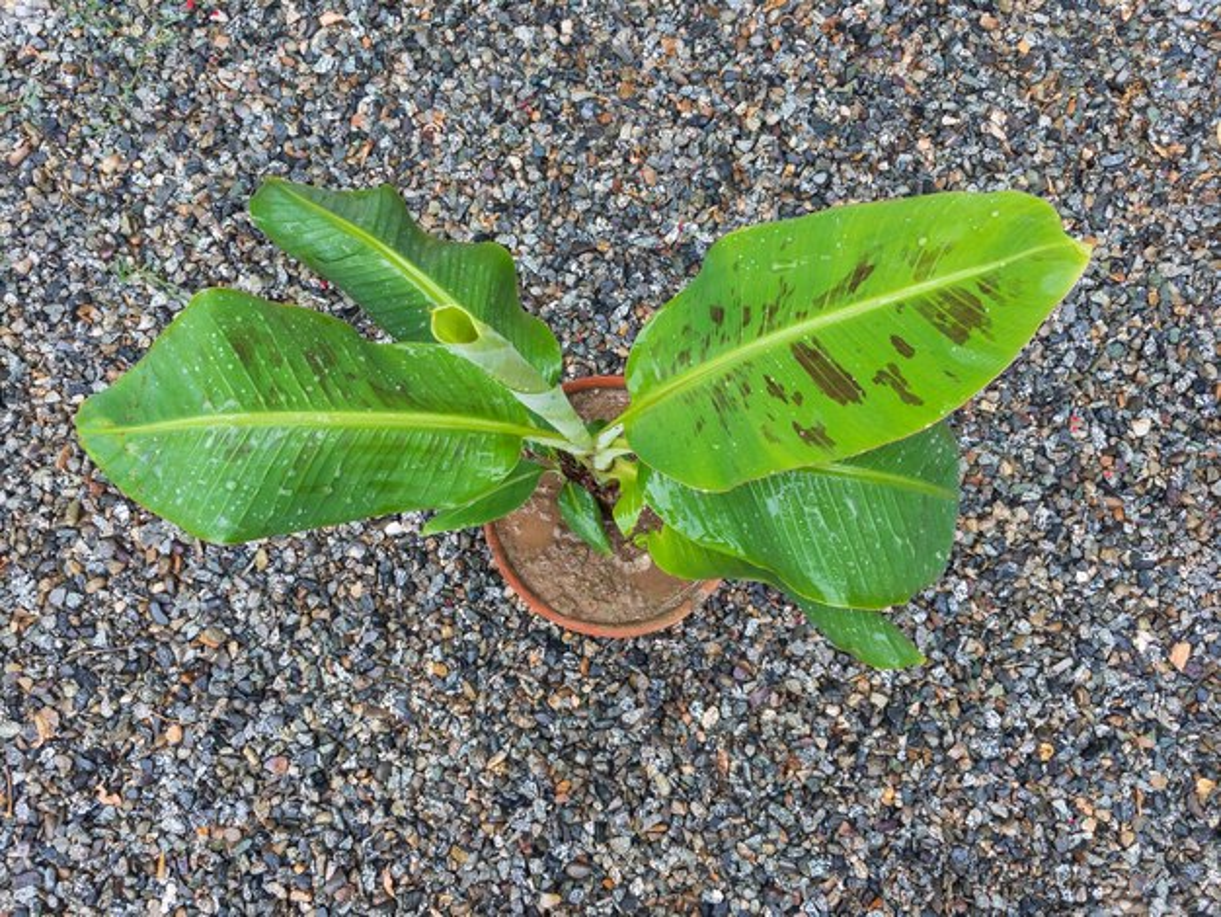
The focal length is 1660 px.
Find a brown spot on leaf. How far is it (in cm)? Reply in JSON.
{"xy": [827, 373], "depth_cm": 128.4}
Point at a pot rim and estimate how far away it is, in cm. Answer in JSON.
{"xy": [570, 619], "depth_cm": 183.1}
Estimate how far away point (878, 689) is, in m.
2.015
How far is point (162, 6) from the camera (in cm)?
220.5
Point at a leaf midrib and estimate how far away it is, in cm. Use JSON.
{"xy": [322, 424], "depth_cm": 133.6}
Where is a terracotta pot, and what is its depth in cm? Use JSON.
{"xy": [586, 562], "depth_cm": 184.8}
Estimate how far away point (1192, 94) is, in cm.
218.3
